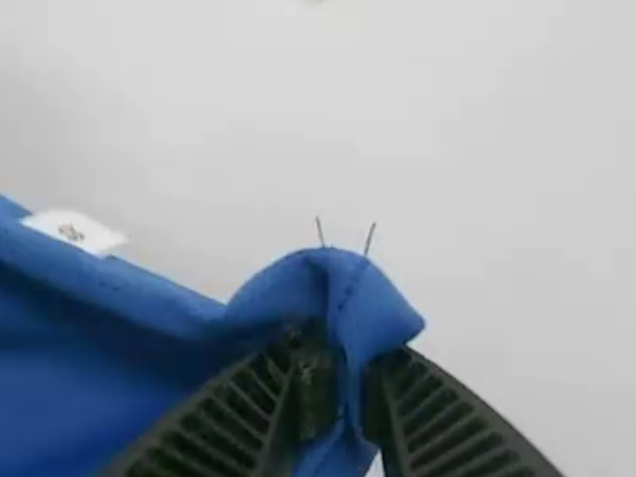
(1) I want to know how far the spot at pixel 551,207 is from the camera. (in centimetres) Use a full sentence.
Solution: From the viewpoint of this photo, the spot at pixel 551,207 is 48.5 cm away.
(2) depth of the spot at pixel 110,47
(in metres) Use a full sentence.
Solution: The distance between the lens and the spot at pixel 110,47 is 0.448 m.
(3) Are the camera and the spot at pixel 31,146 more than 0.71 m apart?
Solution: nope
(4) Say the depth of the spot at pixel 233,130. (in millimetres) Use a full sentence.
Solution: In this image, the depth of the spot at pixel 233,130 is roughly 466 mm.
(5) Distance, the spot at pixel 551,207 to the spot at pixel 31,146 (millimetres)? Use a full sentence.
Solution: Measured point to point, the spot at pixel 551,207 and the spot at pixel 31,146 are 336 mm apart.
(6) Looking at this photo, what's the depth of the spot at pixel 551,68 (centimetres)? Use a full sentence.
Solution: The distance between the lens and the spot at pixel 551,68 is 44.6 cm.
